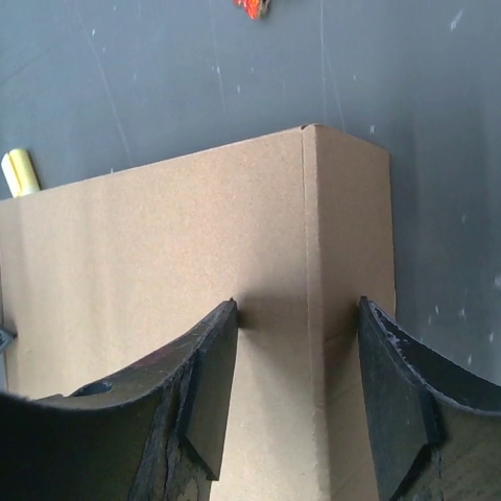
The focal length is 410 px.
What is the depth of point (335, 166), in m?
0.14
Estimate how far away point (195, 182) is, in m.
0.16
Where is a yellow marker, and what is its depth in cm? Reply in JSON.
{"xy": [16, 164], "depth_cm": 35.8}
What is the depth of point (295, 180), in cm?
13.4
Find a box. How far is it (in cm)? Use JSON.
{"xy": [273, 221], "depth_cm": 13.9}
